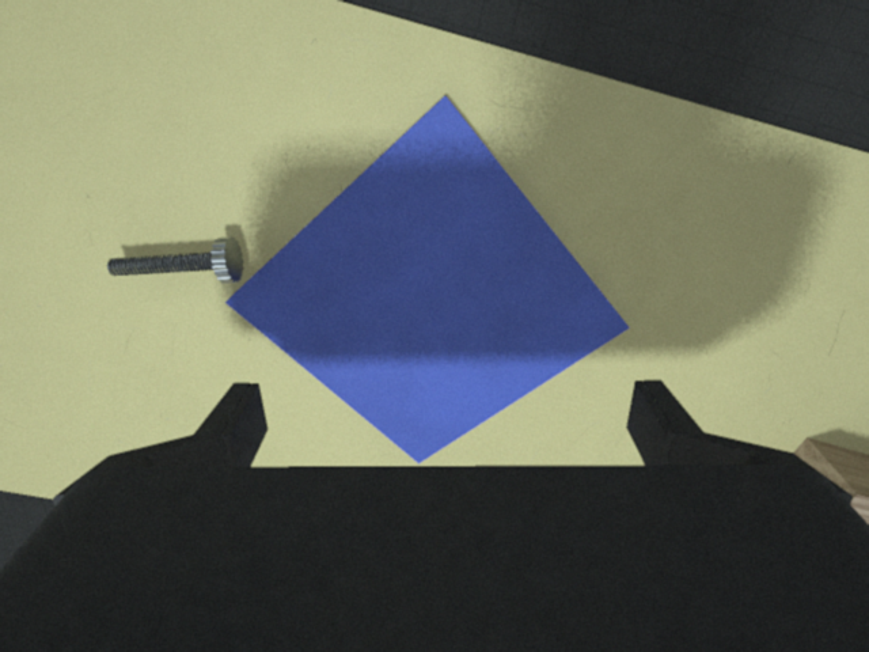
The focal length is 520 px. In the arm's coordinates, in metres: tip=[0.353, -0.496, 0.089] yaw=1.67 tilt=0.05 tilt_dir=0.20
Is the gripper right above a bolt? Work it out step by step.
Bolt: pixel (219, 261)
Where the gripper would land: (444, 346)
Error right in the image ≈ -0.067 m
Error up in the image ≈ 0.039 m
Image right, in the arm's axes = (cos(yaw), sin(yaw)) = (cos(1.67), sin(1.67)) = (-0.099, 0.995)
Image up, in the arm's axes = (-sin(yaw), cos(yaw)) = (-0.995, -0.099)
Move = error right × image right + error up × image up = -0.067 × (-0.099, 0.995) + 0.039 × (-0.995, -0.099) = (-0.032, -0.071) m
Target = tip + move = (0.353, -0.496) + (-0.032, -0.071) = (0.321, -0.567) m
Length of the move = √((-0.032)² + (-0.071)²) = 0.078 m
Lined up (within 0.02 m)? 0.078 ≥ 0.02, so no
